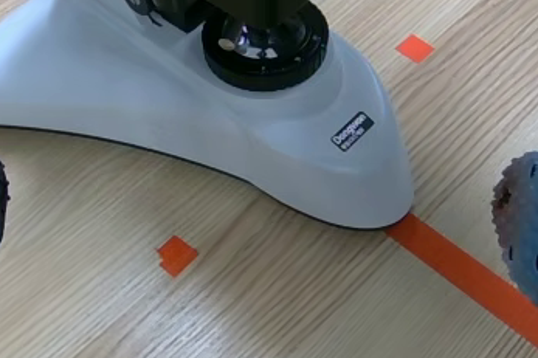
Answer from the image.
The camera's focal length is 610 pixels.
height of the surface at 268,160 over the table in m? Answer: 0.049m
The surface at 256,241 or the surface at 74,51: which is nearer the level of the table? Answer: the surface at 256,241
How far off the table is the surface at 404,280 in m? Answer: 0.000m
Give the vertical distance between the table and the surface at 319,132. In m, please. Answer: 0.058m
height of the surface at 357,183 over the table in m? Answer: 0.043m
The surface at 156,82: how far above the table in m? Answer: 0.061m
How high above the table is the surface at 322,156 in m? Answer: 0.055m
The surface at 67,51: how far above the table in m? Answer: 0.059m
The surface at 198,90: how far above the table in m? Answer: 0.067m
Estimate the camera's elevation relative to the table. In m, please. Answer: 0.301m
